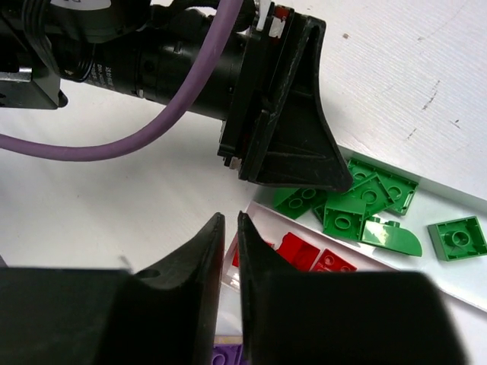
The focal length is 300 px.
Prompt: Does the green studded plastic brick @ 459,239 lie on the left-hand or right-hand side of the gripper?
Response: right

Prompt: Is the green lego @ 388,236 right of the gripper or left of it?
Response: right

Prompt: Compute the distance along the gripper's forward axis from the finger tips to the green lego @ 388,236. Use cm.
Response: ~4.3 centimeters

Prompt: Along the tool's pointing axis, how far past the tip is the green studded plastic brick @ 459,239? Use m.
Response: ~0.044 meters

